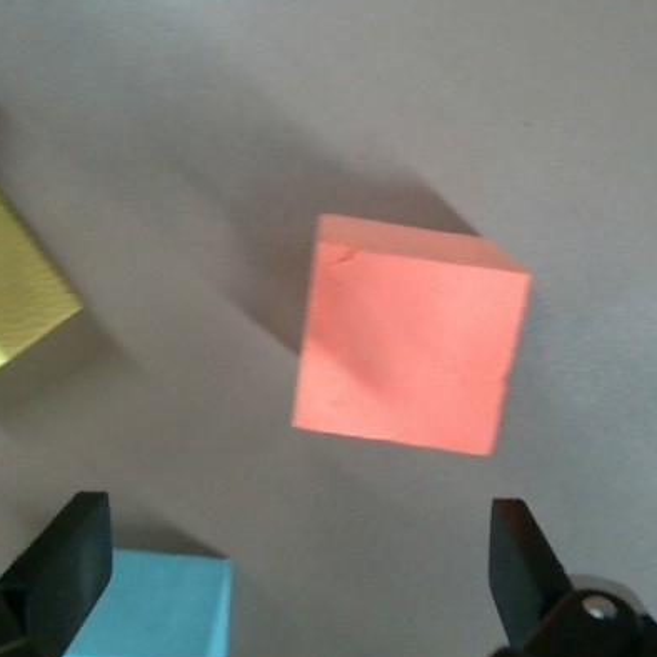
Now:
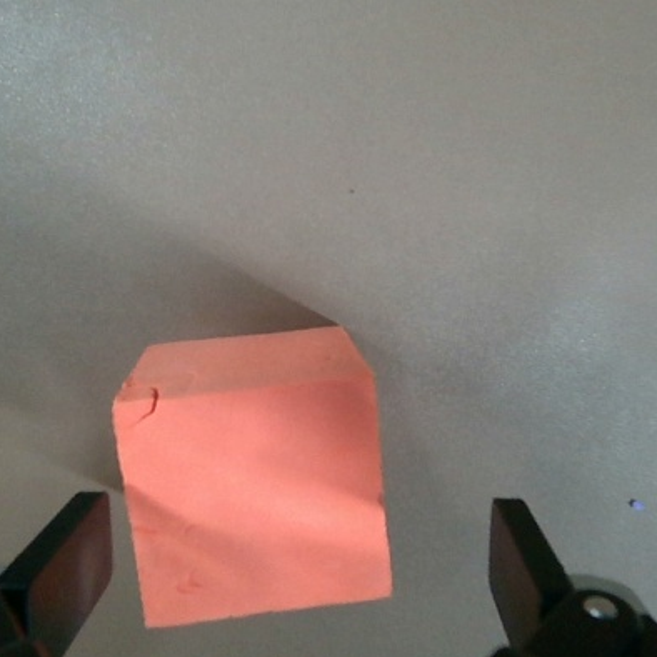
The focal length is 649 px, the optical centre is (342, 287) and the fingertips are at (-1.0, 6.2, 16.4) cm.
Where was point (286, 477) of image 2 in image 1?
[436, 339]
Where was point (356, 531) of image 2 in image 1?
[477, 395]
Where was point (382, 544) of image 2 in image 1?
[494, 412]
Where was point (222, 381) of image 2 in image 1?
[400, 251]
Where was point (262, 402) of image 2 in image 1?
[434, 275]
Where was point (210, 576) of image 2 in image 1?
[355, 400]
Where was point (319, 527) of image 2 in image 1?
[450, 384]
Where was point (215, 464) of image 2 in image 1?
[384, 313]
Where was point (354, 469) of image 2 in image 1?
[489, 347]
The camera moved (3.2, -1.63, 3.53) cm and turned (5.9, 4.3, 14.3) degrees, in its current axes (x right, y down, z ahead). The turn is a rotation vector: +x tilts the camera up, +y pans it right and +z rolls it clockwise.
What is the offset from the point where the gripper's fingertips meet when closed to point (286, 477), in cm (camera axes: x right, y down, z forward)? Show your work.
In image 1: (436, 339)
Lens distortion: small
With the camera's turn undone = (436, 339) rotated by (-5.9, -4.3, -14.3) degrees = (406, 387)
Parallax in x = 406 - 286 = 120 px
Pixels from centre = 406 - 342 = 64 px
Depth = (focal length * move right - pixels from centre * move ahead) / parallax = (649 * 3.2 - 64 * 3.53) / 120 = (2076.8 - 225.92) / 120 = 1850.88 / 120 = 15.4 cm
Right of the camera = (x - centre x) * depth / focal length = (286 - 342) * 15.4 / 649 = -1.3 cm
Down from the camera = (y - centre y) * depth / focal length = (477 - 287) * 15.4 / 649 = 4.5 cm
From the fingertips = (right, down, depth) - fingertips = (-1.3, 4.5, 15.4) - (-1.0, 6.2, 16.4) = (-0.3, -1.7, -1.0) cm
If I closed now, would that point be between the fingertips? maybe
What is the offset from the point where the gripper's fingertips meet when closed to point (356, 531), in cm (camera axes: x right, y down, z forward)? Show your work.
In image 1: (477, 395)
Lens distortion: small
With the camera's turn undone = (477, 395) rotated by (-5.9, -4.3, -14.3) degrees = (460, 431)
Parallax in x = 460 - 356 = 104 px
Pixels from centre = 460 - 342 = 118 px
Depth = (focal length * move right - pixels from centre * move ahead) / parallax = (649 * 3.2 - 118 * 3.53) / 104 = (2076.8 - 416.54) / 104 = 1660.26 / 104 = 16.0 cm
Right of the camera = (x - centre x) * depth / focal length = (356 - 342) * 16.0 / 649 = 0.3 cm
Down from the camera = (y - centre y) * depth / focal length = (531 - 287) * 16.0 / 649 = 6.0 cm
From the fingertips = (right, down, depth) - fingertips = (0.3, 6.0, 16.0) - (-1.0, 6.2, 16.4) = (1.3, -0.2, -0.4) cm
If I closed now, would that point be between the fingertips? yes
